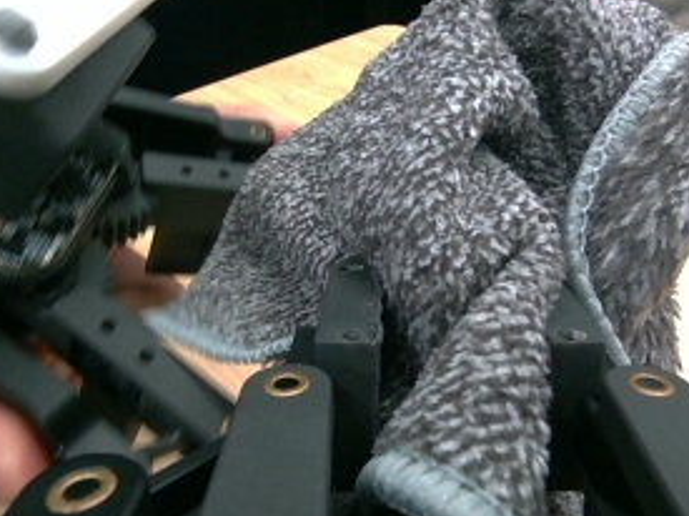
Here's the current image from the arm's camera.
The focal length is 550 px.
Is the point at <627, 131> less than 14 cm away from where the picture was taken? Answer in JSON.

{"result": true}

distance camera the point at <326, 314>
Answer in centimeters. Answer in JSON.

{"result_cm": 8.0}

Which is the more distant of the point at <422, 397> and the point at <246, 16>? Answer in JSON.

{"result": "point at <246, 16>"}

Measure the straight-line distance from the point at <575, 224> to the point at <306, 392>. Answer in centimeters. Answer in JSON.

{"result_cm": 5.1}

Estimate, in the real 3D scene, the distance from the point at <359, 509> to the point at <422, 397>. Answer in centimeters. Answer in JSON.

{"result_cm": 1.8}

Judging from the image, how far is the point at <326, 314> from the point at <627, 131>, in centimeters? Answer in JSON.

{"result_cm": 5.7}

